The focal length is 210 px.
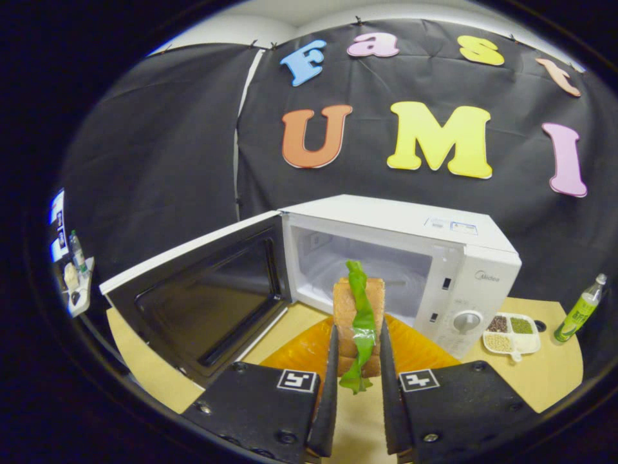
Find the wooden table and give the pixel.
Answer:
[543,380]

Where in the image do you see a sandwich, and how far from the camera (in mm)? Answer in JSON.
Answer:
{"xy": [359, 316], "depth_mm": 106}

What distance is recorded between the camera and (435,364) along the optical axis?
0.200ft

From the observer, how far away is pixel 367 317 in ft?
0.34

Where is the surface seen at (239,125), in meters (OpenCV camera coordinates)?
(-0.353, -0.553, 0.809)

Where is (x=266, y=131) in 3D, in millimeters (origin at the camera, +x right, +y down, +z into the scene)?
(-203, -476, 769)

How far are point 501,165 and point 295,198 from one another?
29.94 inches

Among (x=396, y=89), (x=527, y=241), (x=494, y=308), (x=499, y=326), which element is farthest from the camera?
(x=396, y=89)

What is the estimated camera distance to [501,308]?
1.092 ft

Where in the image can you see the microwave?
[402, 258]

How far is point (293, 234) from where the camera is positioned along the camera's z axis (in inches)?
16.91

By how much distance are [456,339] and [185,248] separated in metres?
0.42

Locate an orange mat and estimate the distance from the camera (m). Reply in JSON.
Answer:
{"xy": [414, 348], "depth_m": 0.079}

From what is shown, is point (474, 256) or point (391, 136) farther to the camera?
point (391, 136)

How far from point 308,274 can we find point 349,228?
8.93 inches

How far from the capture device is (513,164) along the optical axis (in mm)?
349

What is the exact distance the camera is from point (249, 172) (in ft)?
2.82

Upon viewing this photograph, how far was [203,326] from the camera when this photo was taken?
0.24 m

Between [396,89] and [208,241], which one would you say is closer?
[208,241]

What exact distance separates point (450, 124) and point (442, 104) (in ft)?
0.30

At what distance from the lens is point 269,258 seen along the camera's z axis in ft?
1.32

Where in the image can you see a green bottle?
[579, 309]
